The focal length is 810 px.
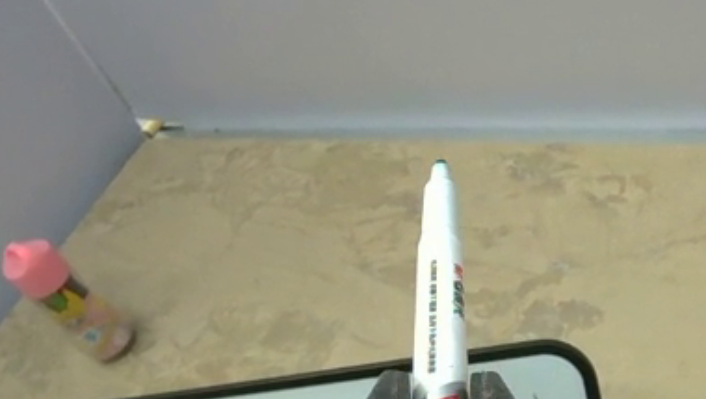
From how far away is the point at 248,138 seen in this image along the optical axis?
0.914m

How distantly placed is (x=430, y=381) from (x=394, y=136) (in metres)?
0.679

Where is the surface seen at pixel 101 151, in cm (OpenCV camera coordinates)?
(-28.8, -5.2, 99.3)

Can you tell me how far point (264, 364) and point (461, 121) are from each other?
11.70 inches

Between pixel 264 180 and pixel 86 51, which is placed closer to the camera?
pixel 264 180

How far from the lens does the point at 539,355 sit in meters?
0.325

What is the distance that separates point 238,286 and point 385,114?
0.228 meters

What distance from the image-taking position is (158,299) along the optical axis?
77.4cm

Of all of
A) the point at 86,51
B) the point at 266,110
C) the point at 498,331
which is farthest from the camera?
the point at 86,51

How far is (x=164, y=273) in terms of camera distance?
0.799 metres

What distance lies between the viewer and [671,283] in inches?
21.97

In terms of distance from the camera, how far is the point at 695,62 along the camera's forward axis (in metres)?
0.627

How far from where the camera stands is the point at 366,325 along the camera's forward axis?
2.120 feet

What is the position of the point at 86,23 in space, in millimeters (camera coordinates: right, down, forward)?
(-282, -186, 939)

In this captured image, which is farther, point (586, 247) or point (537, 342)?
point (586, 247)

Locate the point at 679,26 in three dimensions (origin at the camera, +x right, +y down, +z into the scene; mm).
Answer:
(249, -132, 612)

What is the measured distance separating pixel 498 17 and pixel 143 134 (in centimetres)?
52.0

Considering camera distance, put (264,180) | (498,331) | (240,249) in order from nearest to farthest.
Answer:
1. (498,331)
2. (240,249)
3. (264,180)

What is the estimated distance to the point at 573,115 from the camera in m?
0.719

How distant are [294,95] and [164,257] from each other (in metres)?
0.214

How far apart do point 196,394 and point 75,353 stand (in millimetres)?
418

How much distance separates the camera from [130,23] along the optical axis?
0.906m

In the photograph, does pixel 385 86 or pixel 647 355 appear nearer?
pixel 647 355
